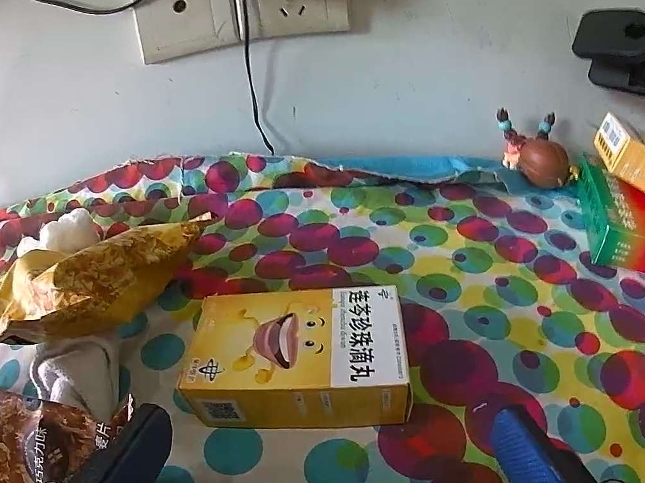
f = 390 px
### I'm curious how long the yellow box is. [mm] Number only.
85

### To pick up the yellow box, how wide is it across? [mm] Number only.
57

